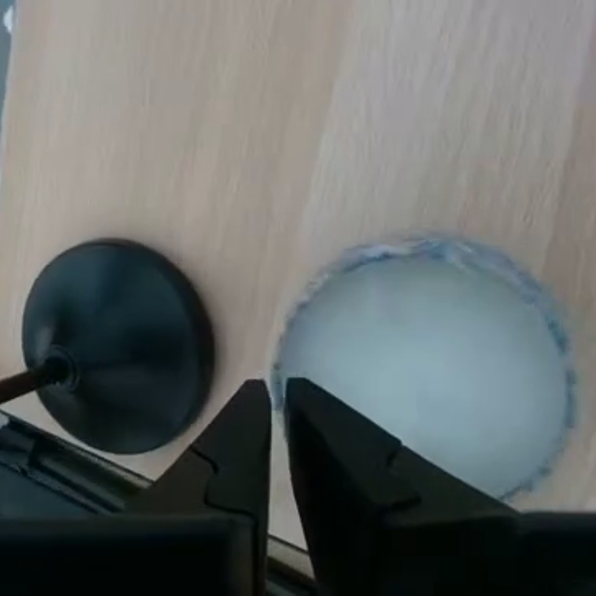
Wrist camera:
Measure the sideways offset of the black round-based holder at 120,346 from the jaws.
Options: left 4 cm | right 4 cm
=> left 4 cm
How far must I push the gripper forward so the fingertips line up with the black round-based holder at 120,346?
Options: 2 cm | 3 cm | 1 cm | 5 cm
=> 5 cm
